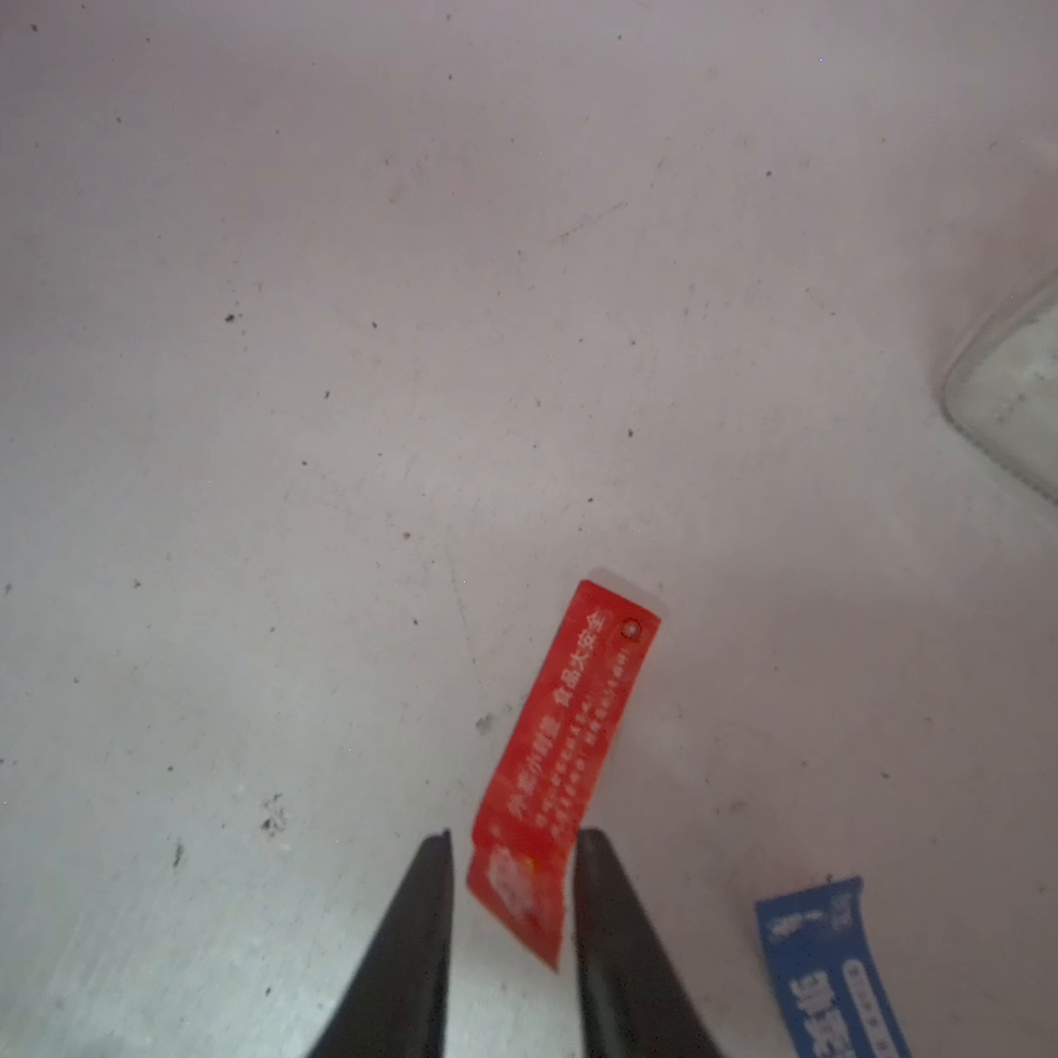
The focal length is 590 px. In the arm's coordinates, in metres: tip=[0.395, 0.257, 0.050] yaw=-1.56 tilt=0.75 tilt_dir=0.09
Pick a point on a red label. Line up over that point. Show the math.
Red label: pixel (564, 732)
Spot straight below the gripper: (533, 825)
Offset right in the picture ≈ 0.007 m
Offset up in the picture ≈ 0.019 m
Picture right, in the arm's axes = (cos(yaw), sin(yaw)) = (cos(-1.56), sin(-1.56)) = (0.011, -1.000)
Picture up, in the arm's axes = (-sin(yaw), cos(yaw)) = (1.000, 0.011)
Move = offset right × picture right + offset up × picture up = 0.007 × (0.011, -1.000) + 0.019 × (1.000, 0.011) = (0.019, -0.007) m
Target = tip + move = (0.395, 0.257) + (0.019, -0.007) = (0.414, 0.250) m
Length of the move = √(0.019² + (-0.007)²) = 0.02025 m
Lined up to begin with (within 0.02 m)? 0.02025 ≥ 0.02, so no
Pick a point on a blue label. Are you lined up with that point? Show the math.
Blue label: pixel (827, 970)
Spot straight below the gripper: (533, 825)
Offset right in the picture ≈ 0.061 m
Offset up in the picture ≈ -0.024 m
Picture right, in the arm's axes = (cos(yaw), sin(yaw)) = (cos(-1.56), sin(-1.56)) = (0.011, -1.000)
Picture up, in the arm's axes = (-sin(yaw), cos(yaw)) = (1.000, 0.011)
Move = offset right × picture right + offset up × picture up = 0.061 × (0.011, -1.000) + (-0.024) × (1.000, 0.011) = (-0.023, -0.061) m
Target = tip + move = (0.395, 0.257) + (-0.023, -0.061) = (0.372, 0.196) m
Length of the move = √((-0.023)² + (-0.061)²) = 0.065 m
Lined up (within 0.02 m)? 0.065 ≥ 0.02, so no
